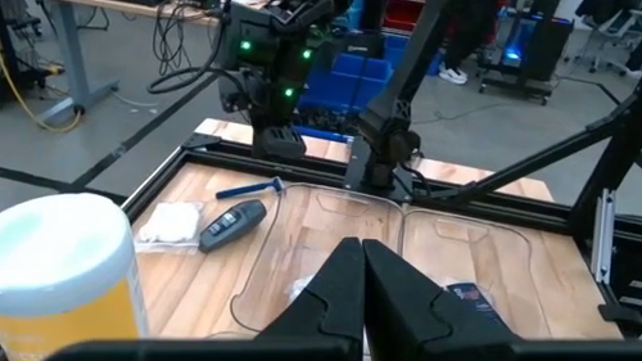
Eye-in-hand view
> Can you see the white lid? Return a boolean.
true
> Where along the depth axis is point (536, 148), counting from the camera? Roughly is fine. Don't use digits.
ten feet
> How far would I have to move to get from point (68, 72) to the thin blue razor @ (234, 192) in a straight line? Roughly is fine. Don't use digits.
eight feet
> What's the range from the camera to point (506, 132)? Roughly is fine. Don't use digits.
eleven feet
> does the white crinkly packet @ (170, 225) sit further than 1 foot away from the lens
Return a boolean.
true
